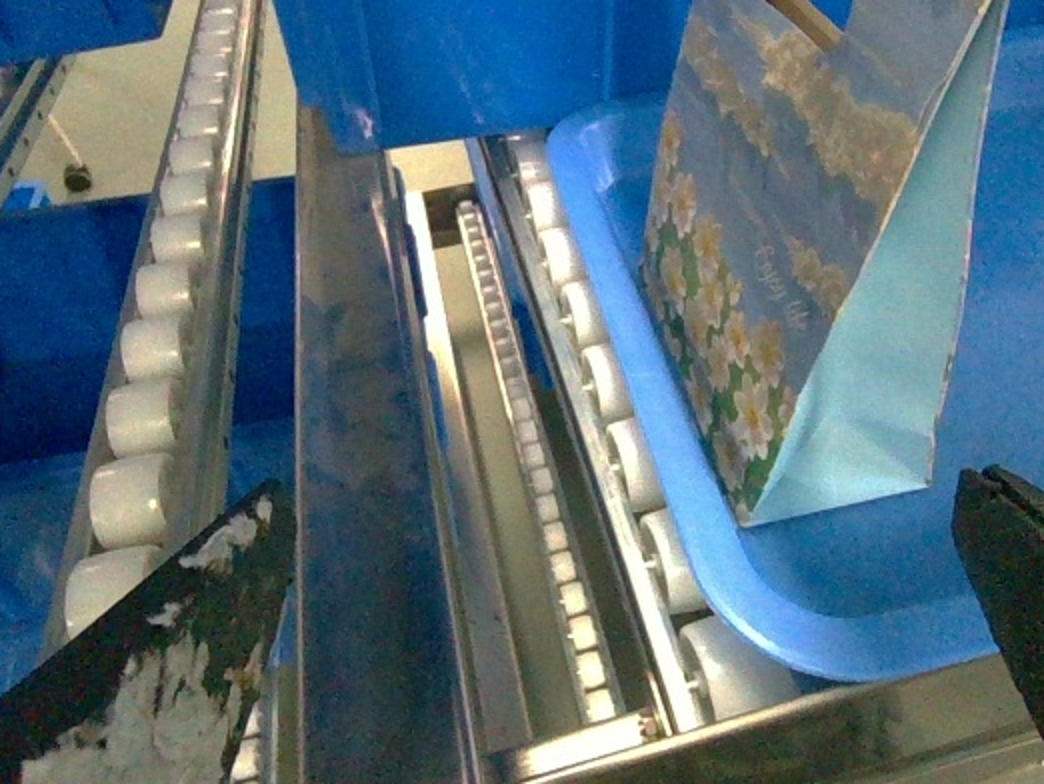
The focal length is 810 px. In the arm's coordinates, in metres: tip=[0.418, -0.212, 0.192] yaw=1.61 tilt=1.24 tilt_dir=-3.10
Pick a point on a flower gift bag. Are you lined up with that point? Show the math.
Flower gift bag: pixel (815, 175)
Where the gripper would land if lowered straight down: (617, 723)
Error right in the picture ≈ 0.049 m
Error up in the picture ≈ 0.094 m
Picture right, in the arm's axes = (cos(yaw), sin(yaw)) = (cos(1.61), sin(1.61)) = (-0.039, 0.999)
Picture up, in the arm's axes = (-sin(yaw), cos(yaw)) = (-0.999, -0.039)
Move = error right × picture right + error up × picture up = 0.049 × (-0.039, 0.999) + 0.094 × (-0.999, -0.039) = (-0.096, 0.045) m
Target = tip + move = (0.418, -0.212) + (-0.096, 0.045) = (0.322, -0.167) m
Distance to move = √((-0.096)² + 0.045²) = 0.106 m
Lined up (within 0.02 m)? 0.106 ≥ 0.02, so no
